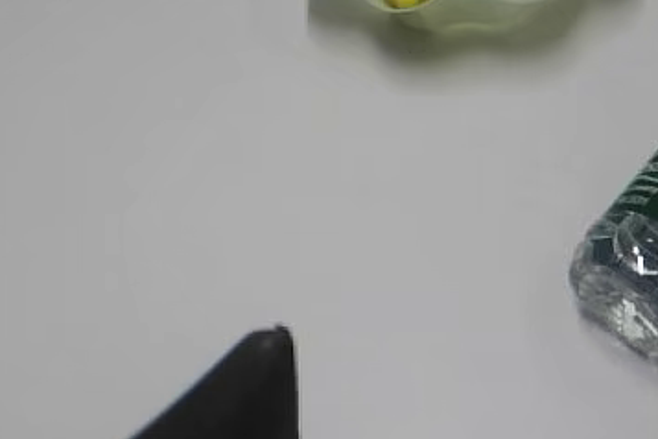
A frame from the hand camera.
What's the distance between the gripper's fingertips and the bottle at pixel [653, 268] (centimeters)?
22.1 cm
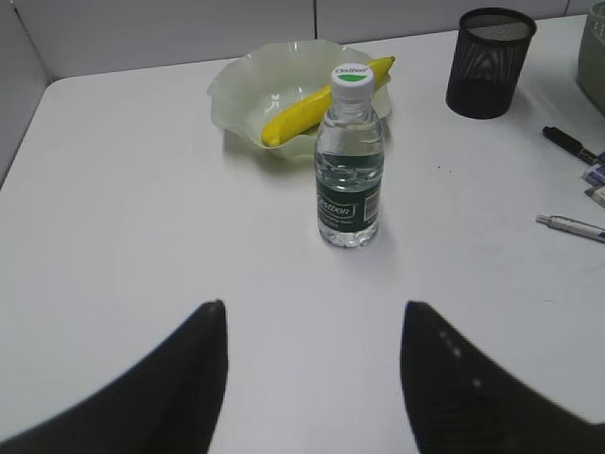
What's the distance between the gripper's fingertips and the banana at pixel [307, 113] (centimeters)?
44.4 cm
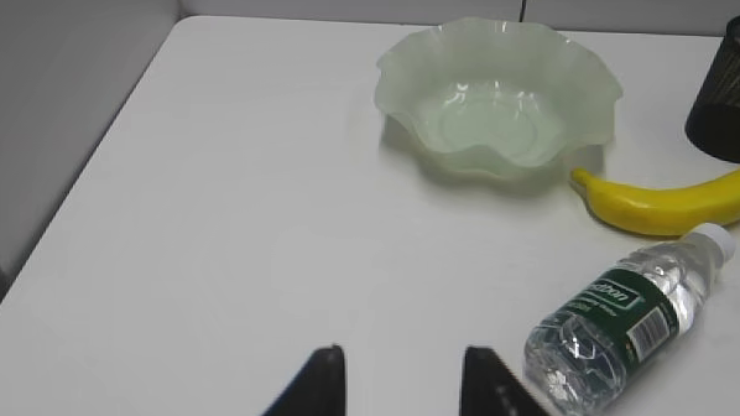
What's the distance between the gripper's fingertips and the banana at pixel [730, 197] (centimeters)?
44.1 cm
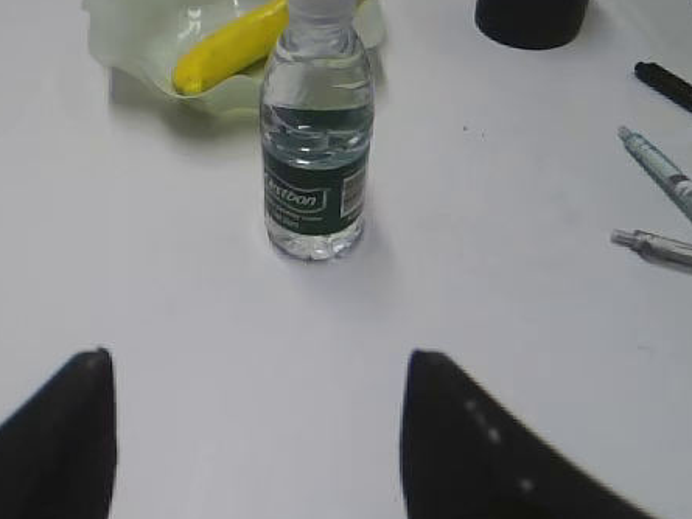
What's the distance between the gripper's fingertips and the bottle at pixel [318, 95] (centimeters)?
25.2 cm
